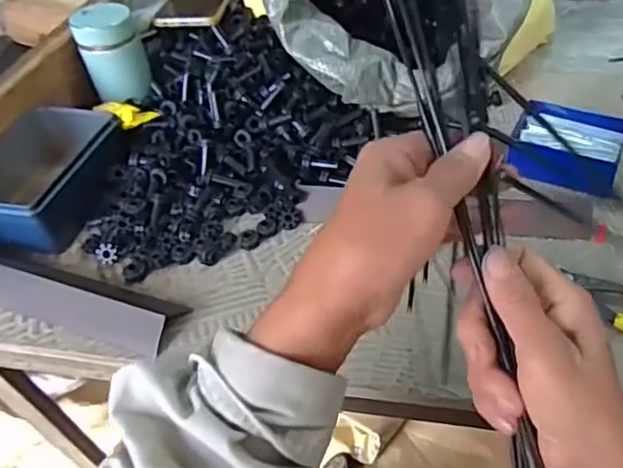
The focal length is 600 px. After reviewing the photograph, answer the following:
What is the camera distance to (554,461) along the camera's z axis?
269 mm

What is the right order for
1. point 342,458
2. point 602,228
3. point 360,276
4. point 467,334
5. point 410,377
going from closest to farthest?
point 360,276 < point 467,334 < point 410,377 < point 602,228 < point 342,458

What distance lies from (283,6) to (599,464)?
0.53 metres

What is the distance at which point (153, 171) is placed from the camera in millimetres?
644

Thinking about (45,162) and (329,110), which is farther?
(45,162)

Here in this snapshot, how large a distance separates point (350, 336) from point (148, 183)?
42.0cm

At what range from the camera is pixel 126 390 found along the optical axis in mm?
282

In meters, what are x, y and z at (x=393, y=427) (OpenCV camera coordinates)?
(0.156, 0.352, 1.105)

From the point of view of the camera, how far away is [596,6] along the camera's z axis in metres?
0.83

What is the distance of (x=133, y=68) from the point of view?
76.6cm

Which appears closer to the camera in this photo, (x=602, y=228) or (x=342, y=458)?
(x=602, y=228)

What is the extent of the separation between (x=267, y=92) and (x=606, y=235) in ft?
1.26

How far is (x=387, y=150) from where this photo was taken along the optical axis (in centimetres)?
27.4

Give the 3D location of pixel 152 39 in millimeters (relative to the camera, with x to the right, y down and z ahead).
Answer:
(-188, -240, 771)

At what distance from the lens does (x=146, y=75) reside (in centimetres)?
77.7

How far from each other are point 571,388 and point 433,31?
59.5cm

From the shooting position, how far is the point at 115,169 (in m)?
0.66

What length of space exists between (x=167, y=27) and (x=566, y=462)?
2.202ft

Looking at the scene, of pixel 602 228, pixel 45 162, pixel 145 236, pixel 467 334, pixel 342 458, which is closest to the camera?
pixel 467 334

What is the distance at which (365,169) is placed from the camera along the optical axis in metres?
0.27

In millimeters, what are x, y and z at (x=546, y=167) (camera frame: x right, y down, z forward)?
(238, -67, 570)

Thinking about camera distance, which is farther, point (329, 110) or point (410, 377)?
point (329, 110)

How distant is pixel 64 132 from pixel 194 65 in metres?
0.16
